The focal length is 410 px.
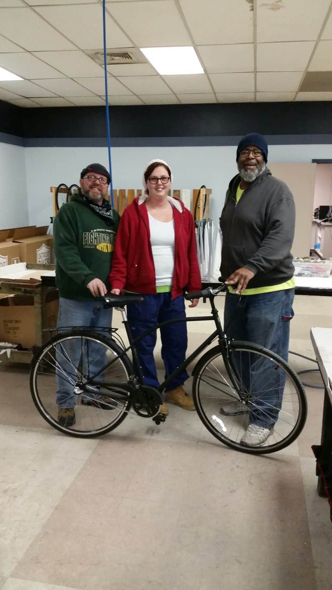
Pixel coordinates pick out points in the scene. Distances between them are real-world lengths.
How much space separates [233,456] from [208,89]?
15.3 feet

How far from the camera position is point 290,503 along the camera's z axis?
1715 millimetres

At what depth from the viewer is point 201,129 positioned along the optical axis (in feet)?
20.1

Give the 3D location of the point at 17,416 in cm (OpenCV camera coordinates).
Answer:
(-87, 72, 240)

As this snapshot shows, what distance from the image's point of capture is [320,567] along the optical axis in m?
1.42

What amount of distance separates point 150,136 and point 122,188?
35.7 inches

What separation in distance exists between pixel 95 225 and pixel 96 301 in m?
0.41

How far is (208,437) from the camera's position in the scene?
2.20 meters

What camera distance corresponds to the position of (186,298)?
2.08 metres

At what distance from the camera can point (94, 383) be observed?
212 cm

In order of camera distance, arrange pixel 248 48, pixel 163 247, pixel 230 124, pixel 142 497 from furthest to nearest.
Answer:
pixel 230 124 → pixel 248 48 → pixel 163 247 → pixel 142 497

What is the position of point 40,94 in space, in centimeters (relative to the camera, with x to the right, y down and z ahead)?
(-172, -273, 557)

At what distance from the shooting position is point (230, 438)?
2.15 meters

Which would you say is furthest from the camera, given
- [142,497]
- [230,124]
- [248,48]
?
[230,124]

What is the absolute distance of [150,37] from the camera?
3594 mm

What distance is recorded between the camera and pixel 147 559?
1437 millimetres

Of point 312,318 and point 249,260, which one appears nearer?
point 249,260

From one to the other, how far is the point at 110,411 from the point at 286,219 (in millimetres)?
1406

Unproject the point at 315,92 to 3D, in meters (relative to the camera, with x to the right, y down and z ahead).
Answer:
(1.91, -2.59, 5.21)

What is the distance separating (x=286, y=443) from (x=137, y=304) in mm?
1019

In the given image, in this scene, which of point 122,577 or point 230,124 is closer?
point 122,577

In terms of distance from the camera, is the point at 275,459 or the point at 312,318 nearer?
the point at 275,459

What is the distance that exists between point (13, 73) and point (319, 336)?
4.64 m
